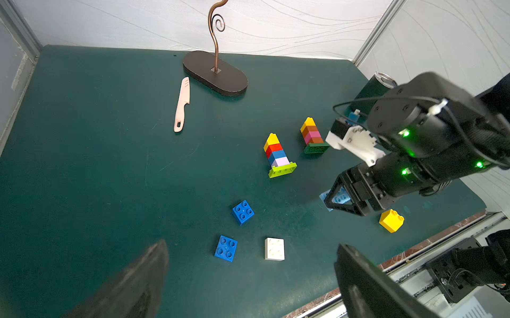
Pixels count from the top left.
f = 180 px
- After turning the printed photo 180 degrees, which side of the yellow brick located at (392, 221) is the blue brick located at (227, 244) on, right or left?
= right
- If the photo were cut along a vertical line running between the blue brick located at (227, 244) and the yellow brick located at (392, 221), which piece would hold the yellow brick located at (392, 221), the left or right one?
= right
